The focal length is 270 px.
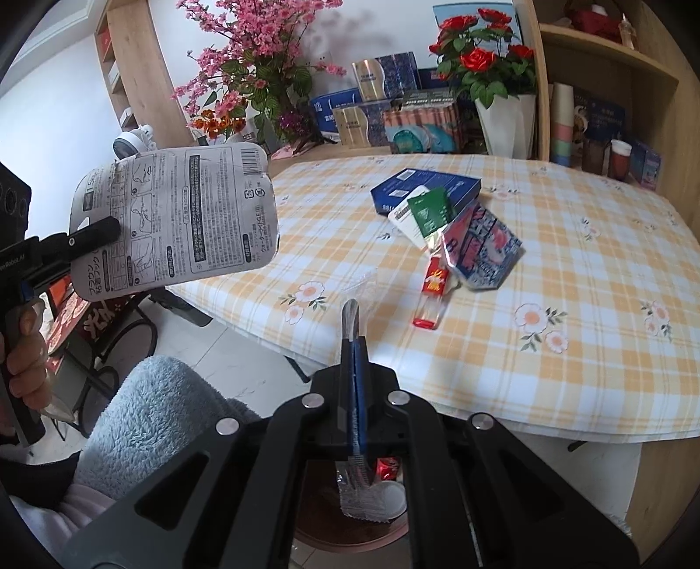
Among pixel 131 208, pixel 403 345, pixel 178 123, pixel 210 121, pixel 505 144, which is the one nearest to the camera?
pixel 131 208

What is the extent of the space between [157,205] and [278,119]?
1.131m

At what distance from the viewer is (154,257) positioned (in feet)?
0.487

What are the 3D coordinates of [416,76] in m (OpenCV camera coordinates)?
(0.211, -0.659, 0.670)

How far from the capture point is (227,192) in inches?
6.68

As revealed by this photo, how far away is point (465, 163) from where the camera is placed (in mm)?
541

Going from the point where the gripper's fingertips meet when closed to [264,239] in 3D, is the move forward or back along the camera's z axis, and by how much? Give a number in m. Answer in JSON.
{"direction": "forward", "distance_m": 0.050}

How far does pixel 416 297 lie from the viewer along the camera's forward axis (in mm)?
296

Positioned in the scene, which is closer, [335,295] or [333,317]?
[333,317]

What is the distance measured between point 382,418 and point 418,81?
948 millimetres

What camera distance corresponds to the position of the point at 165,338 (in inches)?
44.31

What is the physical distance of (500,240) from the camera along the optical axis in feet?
0.975

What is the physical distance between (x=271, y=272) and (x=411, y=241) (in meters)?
0.213

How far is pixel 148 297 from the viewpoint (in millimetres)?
1424

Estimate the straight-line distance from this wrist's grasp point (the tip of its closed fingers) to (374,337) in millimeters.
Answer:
145

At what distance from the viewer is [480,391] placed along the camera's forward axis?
20.4 cm

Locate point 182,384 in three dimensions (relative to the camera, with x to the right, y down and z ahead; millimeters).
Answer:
(-252, 156, 324)

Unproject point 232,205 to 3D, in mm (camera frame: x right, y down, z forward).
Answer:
(-83, -53, 170)

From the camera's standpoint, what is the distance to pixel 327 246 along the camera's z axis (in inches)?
16.29

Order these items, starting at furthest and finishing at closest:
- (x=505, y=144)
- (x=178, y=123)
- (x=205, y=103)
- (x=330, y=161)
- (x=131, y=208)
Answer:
(x=178, y=123)
(x=205, y=103)
(x=330, y=161)
(x=505, y=144)
(x=131, y=208)

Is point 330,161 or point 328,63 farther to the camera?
point 328,63

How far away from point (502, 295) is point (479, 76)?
51.2 cm

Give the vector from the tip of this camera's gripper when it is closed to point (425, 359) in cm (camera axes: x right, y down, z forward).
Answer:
(6.8, 3.7, 11.0)

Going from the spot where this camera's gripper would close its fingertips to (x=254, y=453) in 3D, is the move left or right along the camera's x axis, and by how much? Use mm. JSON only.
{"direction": "left", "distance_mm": 30}

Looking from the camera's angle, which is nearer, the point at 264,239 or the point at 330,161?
the point at 264,239

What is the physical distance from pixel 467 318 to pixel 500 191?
0.992ft

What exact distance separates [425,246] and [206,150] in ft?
0.885
